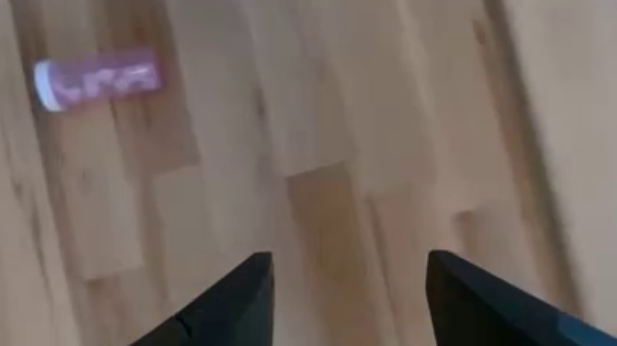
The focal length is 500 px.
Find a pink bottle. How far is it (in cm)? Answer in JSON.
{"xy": [115, 75], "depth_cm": 28.2}
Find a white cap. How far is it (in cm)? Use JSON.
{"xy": [42, 71], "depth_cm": 26.7}
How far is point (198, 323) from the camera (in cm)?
7.2
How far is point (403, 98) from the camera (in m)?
0.297
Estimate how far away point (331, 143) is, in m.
0.292
